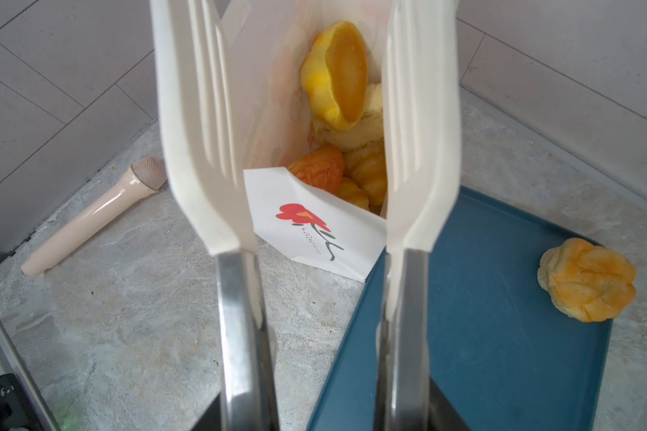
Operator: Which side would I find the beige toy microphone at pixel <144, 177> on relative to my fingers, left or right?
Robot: Left
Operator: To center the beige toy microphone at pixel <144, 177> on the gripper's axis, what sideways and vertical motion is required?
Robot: 26.5 cm left, then 4.7 cm down
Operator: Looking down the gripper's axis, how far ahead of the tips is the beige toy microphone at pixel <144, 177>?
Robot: Around 32.1 cm
